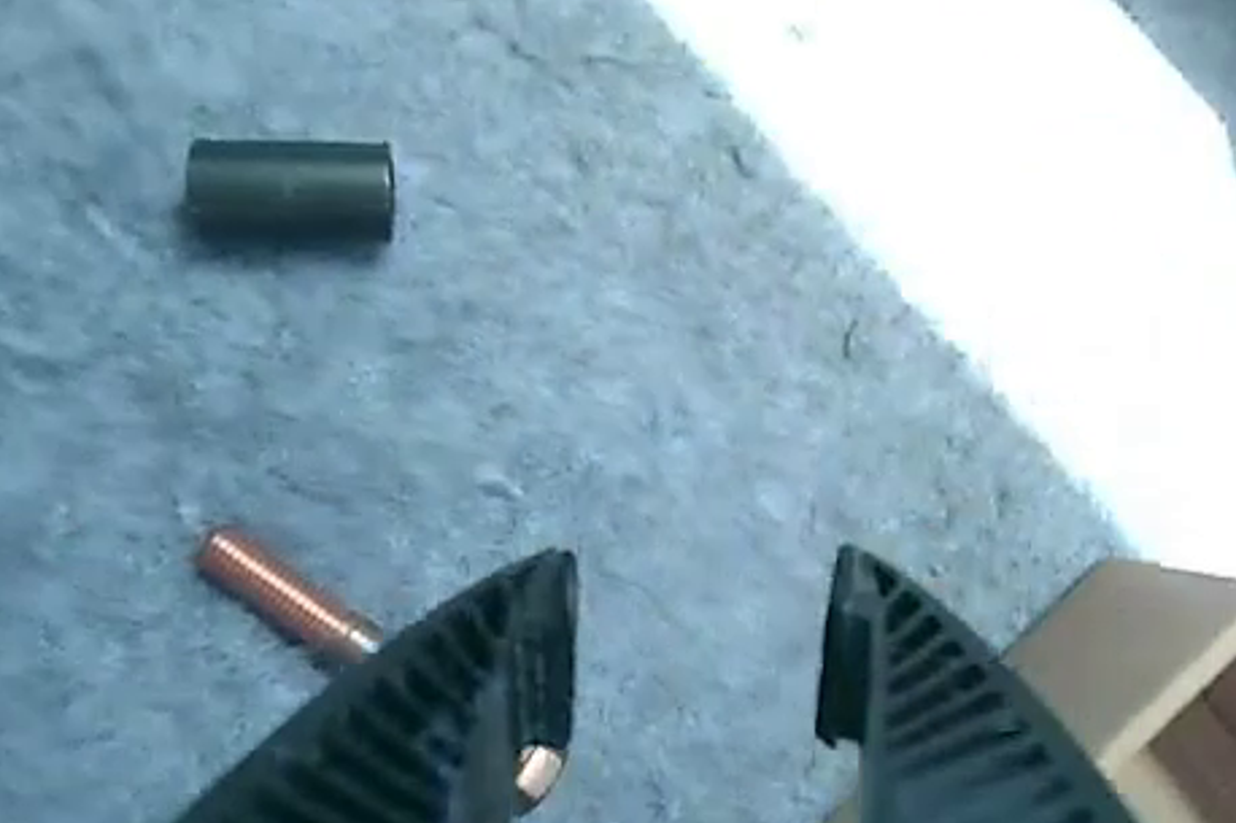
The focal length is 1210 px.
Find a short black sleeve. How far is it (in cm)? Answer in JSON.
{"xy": [287, 192], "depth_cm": 21.2}
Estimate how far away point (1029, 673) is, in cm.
23.6
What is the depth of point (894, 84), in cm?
25.4
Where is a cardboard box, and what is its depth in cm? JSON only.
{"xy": [1156, 659], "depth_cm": 21.1}
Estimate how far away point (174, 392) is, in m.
0.220
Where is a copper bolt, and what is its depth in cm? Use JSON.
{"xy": [295, 600], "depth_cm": 21.6}
